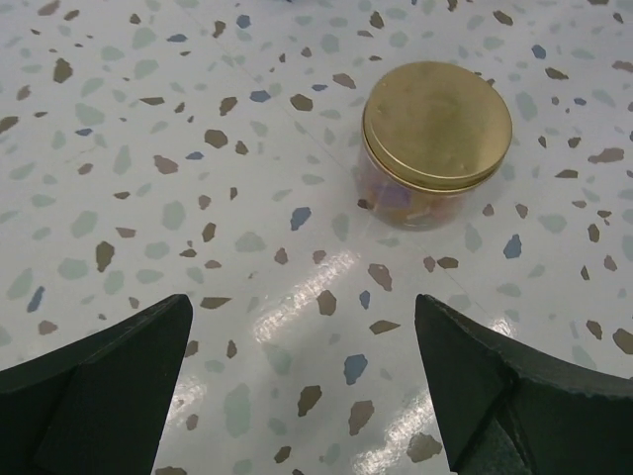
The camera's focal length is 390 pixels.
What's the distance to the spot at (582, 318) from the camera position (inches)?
Estimated at 9.6in.
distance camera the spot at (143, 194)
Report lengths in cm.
Its depth is about 26.3cm.
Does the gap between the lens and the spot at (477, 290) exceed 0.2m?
yes
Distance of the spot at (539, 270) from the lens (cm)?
Roughly 25.5cm from the viewpoint.
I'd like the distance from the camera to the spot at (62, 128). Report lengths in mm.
It's 279mm away.
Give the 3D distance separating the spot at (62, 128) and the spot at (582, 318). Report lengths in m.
My estimate is 0.381m.
